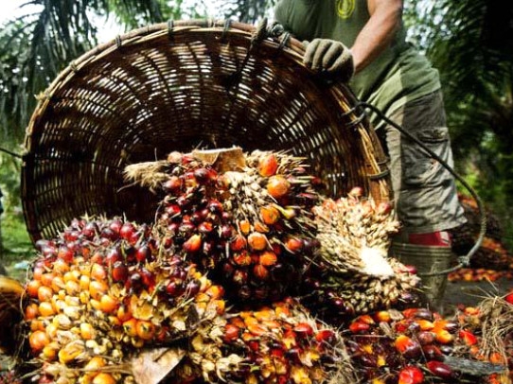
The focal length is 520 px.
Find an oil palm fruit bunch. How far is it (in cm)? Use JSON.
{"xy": [236, 216], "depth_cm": 90.2}
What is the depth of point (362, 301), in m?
0.963
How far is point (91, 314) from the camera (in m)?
0.714
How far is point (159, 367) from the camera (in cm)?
69.8
